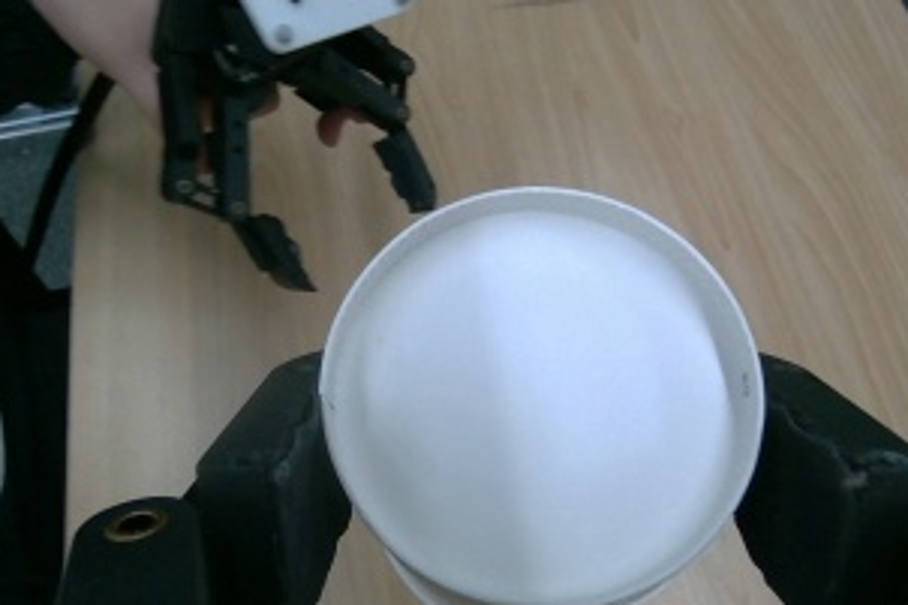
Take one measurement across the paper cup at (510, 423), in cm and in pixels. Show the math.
Real size ≈ 5.5 cm
Opposite edges: (368, 520), (721, 280)
Size in the image = √((721 - 368)² + (520 - 280)²) = 427 px
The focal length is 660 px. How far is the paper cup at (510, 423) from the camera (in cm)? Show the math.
Distance = focal length · real size / size in the image = 660 · 5.5 / 427 = 8.5 cm
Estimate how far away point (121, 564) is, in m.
0.062
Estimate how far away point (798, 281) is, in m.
0.397
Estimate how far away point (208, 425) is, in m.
0.377
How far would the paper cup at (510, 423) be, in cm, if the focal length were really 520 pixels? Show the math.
Distance = focal length · real size / size in the image = 520 · 5.5 / 427 = 6.7 cm
